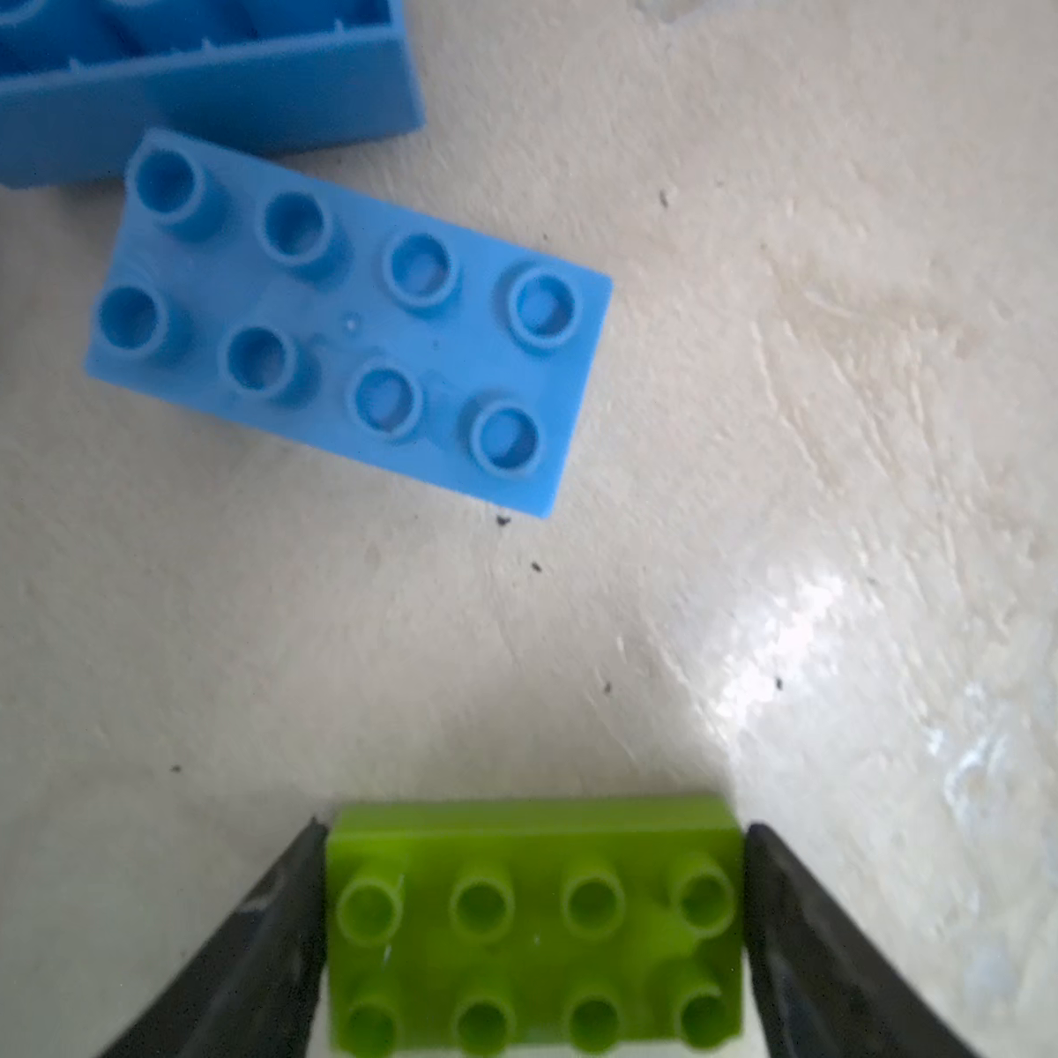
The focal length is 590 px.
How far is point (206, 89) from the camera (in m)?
0.076
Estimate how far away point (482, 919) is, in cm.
8.3
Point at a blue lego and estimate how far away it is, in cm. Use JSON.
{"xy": [300, 310], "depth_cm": 7.7}
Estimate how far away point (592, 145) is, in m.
0.097
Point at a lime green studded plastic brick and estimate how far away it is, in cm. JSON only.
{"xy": [517, 920], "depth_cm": 8.5}
